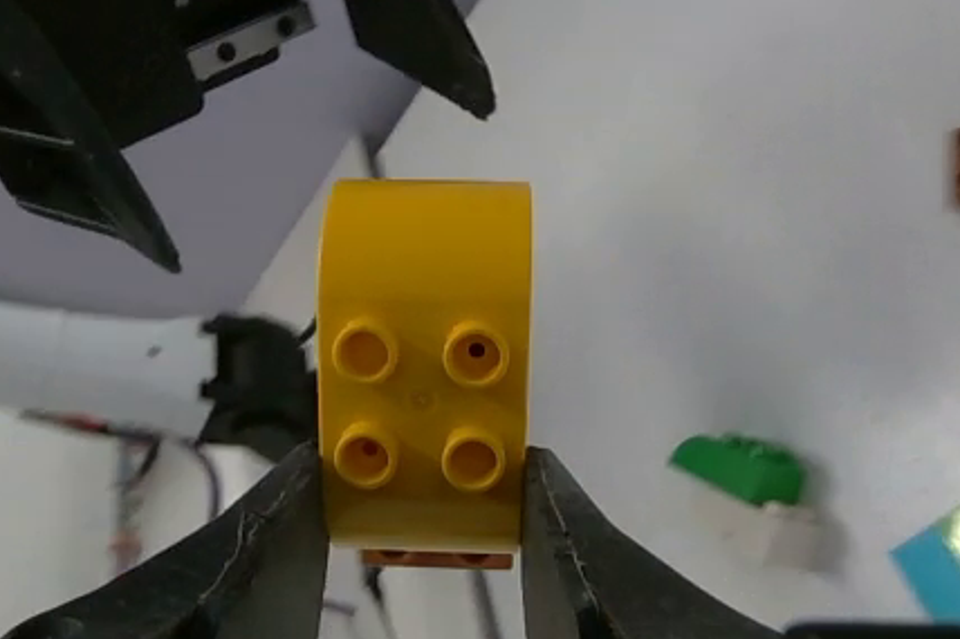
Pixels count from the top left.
The physical width of the yellow lego at (422, 332) comes out to 3.1 centimeters.
Measured from the camera, the yellow lego at (422, 332) is 13.1 centimeters away.
The true length of the yellow lego at (422, 332), not its pixel size, is 5.8 centimeters.
